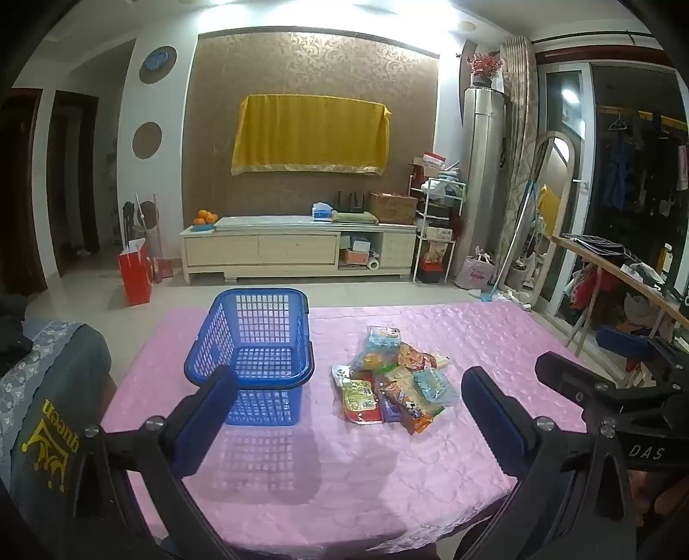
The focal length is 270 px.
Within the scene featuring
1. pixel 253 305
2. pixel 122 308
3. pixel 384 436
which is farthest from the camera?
pixel 122 308

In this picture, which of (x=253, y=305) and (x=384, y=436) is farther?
(x=253, y=305)

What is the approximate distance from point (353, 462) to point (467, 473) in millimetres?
169

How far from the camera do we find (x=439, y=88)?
5.278ft

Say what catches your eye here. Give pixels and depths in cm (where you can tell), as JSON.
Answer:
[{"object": "snack packets", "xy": [393, 387], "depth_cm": 40.6}, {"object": "table", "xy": [452, 495], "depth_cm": 25.7}, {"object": "grey cover", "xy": [51, 387]}, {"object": "red paper bag", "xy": [135, 275], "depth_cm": 119.9}]

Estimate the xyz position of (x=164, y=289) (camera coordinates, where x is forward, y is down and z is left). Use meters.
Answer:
(1.476, 0.006, 1.245)

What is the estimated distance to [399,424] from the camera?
14.81 inches

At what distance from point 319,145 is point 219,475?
186.5 cm

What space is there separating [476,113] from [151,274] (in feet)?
8.533

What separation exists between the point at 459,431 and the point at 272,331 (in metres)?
0.396

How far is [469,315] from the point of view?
702 mm

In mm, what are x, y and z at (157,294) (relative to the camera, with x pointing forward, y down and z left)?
(1403, 39, 1250)

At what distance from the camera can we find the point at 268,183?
174.3 cm

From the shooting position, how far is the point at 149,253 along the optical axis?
1.575 meters

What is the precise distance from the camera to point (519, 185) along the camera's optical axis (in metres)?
1.595

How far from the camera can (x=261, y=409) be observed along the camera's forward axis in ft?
1.043

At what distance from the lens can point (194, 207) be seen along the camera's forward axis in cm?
168.4

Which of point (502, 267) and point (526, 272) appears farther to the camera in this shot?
point (526, 272)
